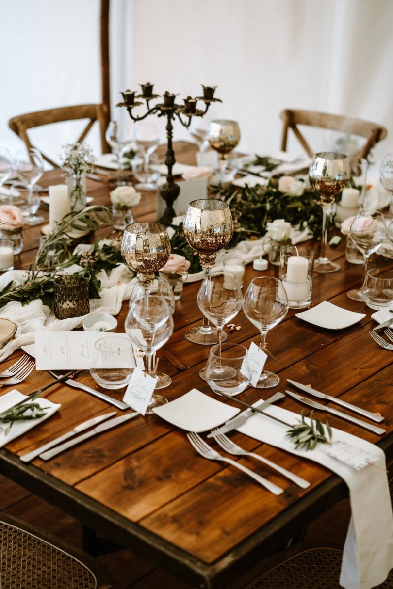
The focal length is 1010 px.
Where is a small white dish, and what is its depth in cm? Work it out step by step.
Pixel: (196, 411)
Edge pixels: (153, 410), (237, 413)
Apparent size = √((237 − 153)² + (413 − 410)²) = 84 px
Real size ≈ 14.6 cm
Depth = focal length × real size ÷ apparent size = 1010 × 14.6 ÷ 84 = 175.5 cm
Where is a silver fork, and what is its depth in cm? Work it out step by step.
Pixel: (241, 452)
Edge pixels: (211, 433), (309, 485)
Apparent size = √((309 − 211)² + (485 − 433)²) = 111 px
Real size ≈ 18.1 cm
Depth = focal length × real size ÷ apparent size = 1010 × 18.1 ÷ 111 = 164.7 cm
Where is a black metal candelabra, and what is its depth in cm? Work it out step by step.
Pixel: (171, 115)
Edge pixels: (167, 92), (170, 224)
Apparent size = √((170 − 167)² + (224 − 92)²) = 132 px
Real size ≈ 32.2 cm
Depth = focal length × real size ÷ apparent size = 1010 × 32.2 ÷ 132 = 246.4 cm
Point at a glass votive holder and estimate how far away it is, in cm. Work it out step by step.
Pixel: (297, 275)
Edge pixels: (296, 246), (298, 308)
Apparent size = √((298 − 296)² + (308 − 246)²) = 62 px
Real size ≈ 13.4 cm
Depth = focal length × real size ÷ apparent size = 1010 × 13.4 ÷ 62 = 218.3 cm
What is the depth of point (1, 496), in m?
2.449
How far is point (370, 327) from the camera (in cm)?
207.5
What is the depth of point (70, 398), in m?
1.779
